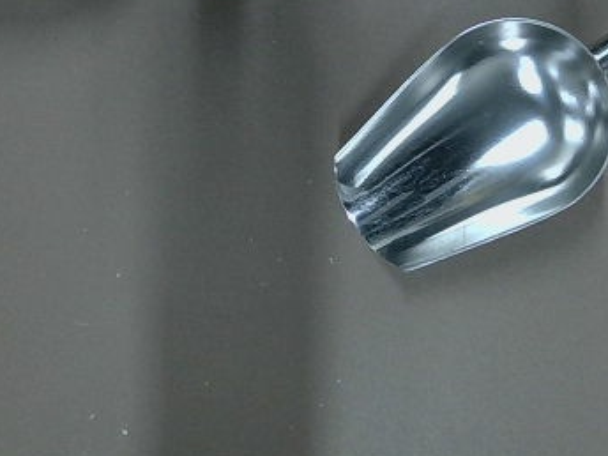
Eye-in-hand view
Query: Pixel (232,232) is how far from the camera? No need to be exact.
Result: Around 446 millimeters
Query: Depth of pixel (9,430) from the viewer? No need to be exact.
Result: Around 471 millimeters
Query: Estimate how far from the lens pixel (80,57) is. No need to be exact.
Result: Around 454 millimeters
